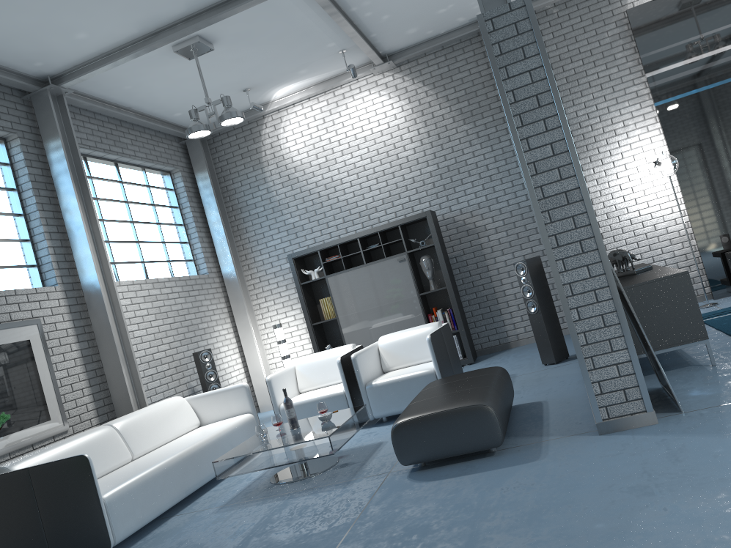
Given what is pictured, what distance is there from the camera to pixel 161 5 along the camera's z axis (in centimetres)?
558

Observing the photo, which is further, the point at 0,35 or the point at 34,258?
the point at 34,258

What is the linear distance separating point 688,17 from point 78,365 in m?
7.47

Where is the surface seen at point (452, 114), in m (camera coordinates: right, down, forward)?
(1.11, -2.03, 8.29)

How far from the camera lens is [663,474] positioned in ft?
9.38

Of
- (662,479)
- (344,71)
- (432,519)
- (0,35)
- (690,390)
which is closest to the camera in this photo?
(662,479)

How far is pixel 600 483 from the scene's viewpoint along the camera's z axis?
9.72ft

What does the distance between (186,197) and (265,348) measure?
92.2 inches

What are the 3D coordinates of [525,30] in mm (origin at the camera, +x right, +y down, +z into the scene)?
(906, -1382, 3694)

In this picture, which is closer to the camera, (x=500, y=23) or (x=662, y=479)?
(x=662, y=479)

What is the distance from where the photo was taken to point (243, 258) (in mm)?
9150

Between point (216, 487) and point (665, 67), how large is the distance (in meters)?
6.57

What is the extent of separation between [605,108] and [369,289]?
358 cm

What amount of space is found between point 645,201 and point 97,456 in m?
6.44

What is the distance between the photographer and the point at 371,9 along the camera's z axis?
22.4 ft

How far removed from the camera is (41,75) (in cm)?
620

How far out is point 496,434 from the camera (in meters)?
3.79

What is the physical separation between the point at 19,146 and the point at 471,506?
535cm

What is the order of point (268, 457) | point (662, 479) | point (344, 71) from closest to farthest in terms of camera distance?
point (662, 479) < point (268, 457) < point (344, 71)

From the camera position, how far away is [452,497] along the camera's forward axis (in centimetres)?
334

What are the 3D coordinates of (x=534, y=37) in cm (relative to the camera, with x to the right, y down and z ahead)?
(96, -134, 368)

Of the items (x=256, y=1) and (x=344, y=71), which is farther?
(x=344, y=71)

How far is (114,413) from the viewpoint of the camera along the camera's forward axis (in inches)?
247
